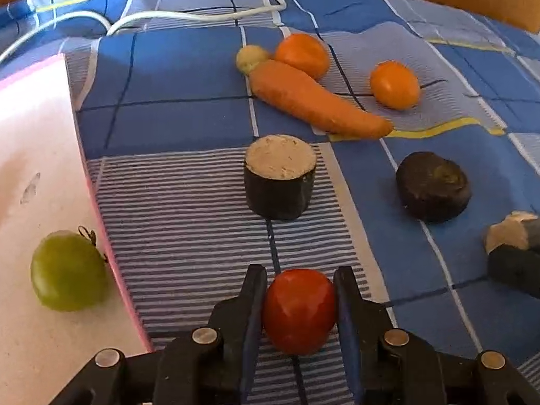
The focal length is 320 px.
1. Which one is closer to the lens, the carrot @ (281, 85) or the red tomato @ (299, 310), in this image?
red tomato
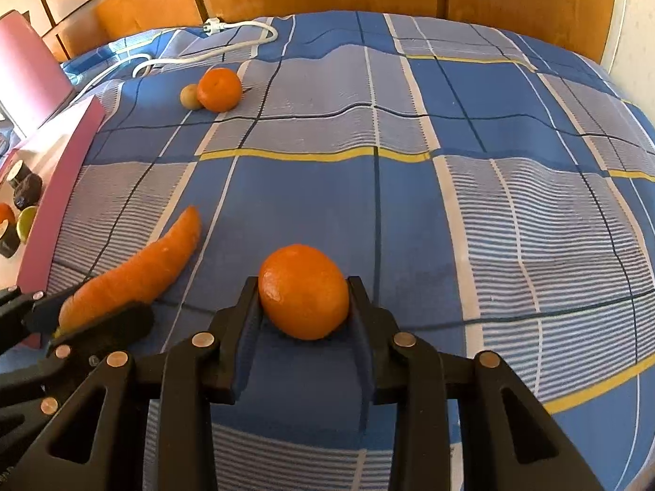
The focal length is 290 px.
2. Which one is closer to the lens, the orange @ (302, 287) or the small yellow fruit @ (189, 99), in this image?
orange
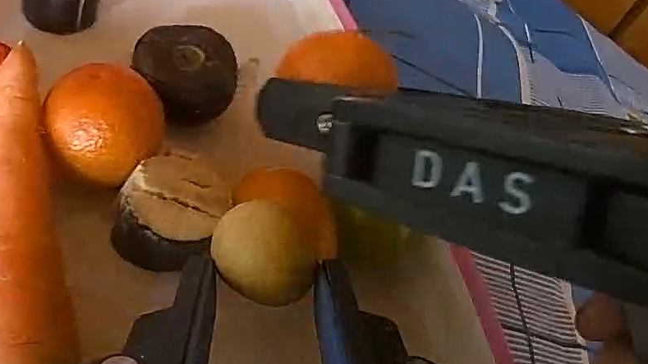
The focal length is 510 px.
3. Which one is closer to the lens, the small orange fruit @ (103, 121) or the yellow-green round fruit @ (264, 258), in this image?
yellow-green round fruit
